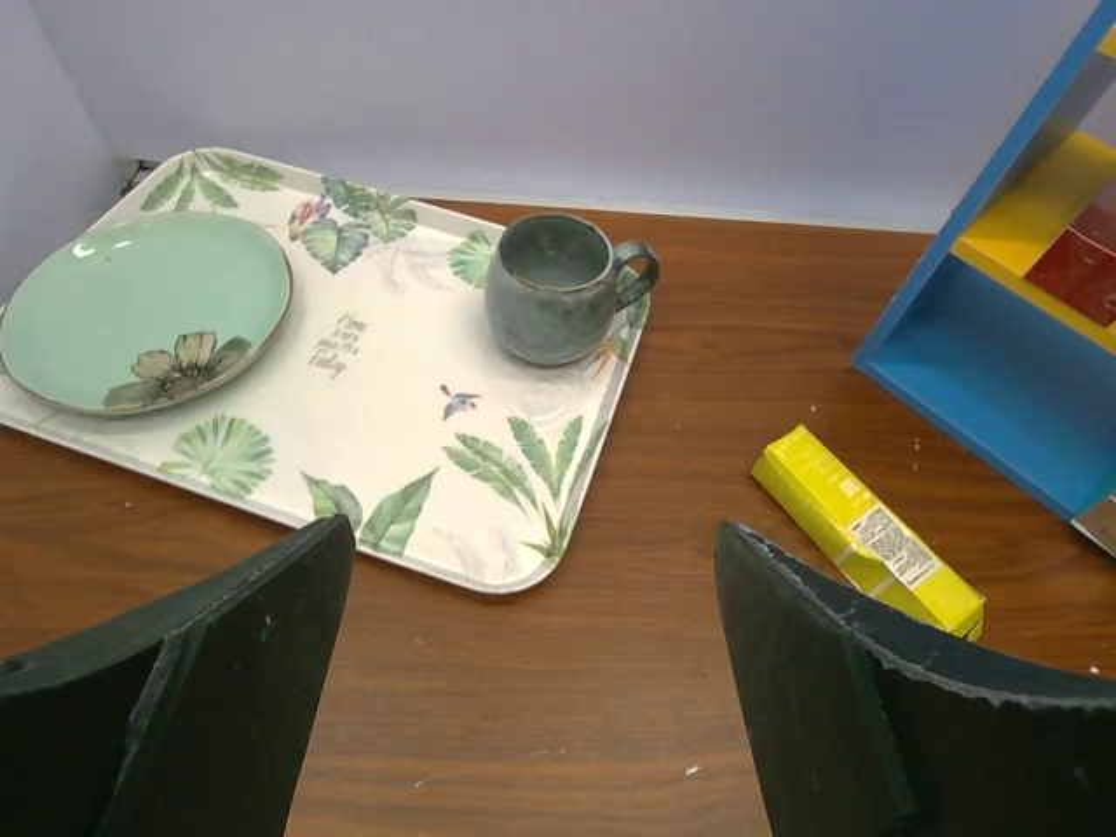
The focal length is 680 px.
Q: Would a small pan to the right move the floral tray at x=381, y=414 closer to the edge of the picture?
A: yes
Q: For a narrow frame that holds only half the photo, right or left, which half should go in so the part of the floral tray at x=381, y=414 is excluded?
A: right
